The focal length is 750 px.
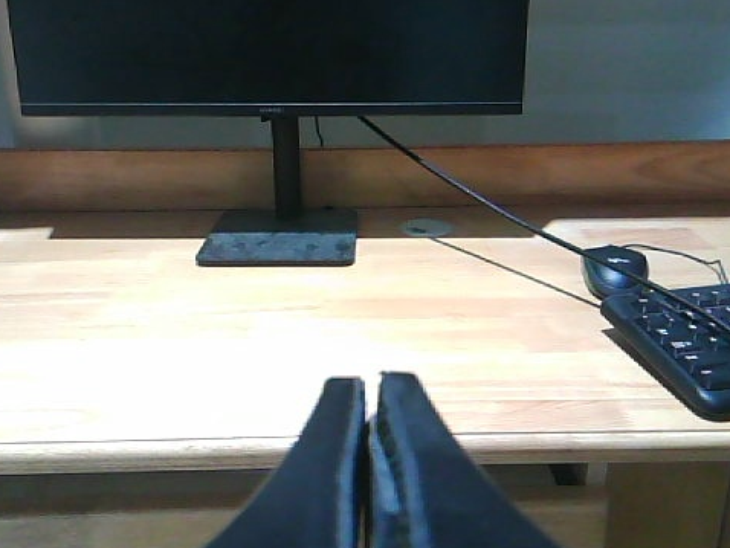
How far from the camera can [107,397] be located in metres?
0.570

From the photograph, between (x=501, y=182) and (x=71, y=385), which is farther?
(x=501, y=182)

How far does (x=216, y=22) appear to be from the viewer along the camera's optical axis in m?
0.783

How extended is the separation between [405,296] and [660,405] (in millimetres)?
260

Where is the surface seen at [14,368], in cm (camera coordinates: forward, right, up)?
(61.0, -27.9, -7.5)

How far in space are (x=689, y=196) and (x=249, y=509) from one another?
1036mm

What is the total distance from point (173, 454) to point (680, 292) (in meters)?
0.446

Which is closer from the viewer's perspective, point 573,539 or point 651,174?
point 573,539

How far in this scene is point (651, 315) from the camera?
621 mm

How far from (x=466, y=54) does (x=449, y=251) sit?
0.217 metres

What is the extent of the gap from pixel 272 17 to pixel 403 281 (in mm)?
311

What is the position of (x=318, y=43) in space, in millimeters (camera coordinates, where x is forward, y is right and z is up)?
(797, -49, 247)

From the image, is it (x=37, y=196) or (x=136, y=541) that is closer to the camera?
(x=136, y=541)

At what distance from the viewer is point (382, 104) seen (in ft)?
2.702

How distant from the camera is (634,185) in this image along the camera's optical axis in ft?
3.272

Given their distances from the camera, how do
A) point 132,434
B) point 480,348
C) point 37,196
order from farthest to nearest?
point 37,196, point 480,348, point 132,434

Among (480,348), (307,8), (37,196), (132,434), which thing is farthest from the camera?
(37,196)

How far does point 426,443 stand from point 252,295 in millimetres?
656

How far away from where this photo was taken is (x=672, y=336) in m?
0.595

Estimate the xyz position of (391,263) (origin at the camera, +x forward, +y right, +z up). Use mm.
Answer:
(814, 30, 12)

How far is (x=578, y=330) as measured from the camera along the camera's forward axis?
2.195 feet

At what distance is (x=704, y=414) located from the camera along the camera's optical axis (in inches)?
21.32

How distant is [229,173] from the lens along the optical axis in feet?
3.174
